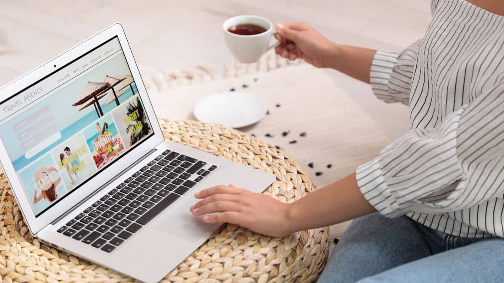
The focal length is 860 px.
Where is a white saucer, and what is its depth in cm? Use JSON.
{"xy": [231, 109], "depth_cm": 202.6}
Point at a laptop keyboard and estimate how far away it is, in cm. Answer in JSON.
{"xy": [137, 201], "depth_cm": 136.2}
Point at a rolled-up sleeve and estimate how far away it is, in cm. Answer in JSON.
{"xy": [393, 74], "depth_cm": 161.1}
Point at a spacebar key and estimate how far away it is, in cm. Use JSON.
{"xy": [157, 209], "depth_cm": 134.6}
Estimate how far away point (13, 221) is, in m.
1.376
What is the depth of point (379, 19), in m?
2.611
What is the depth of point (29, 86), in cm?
127.5
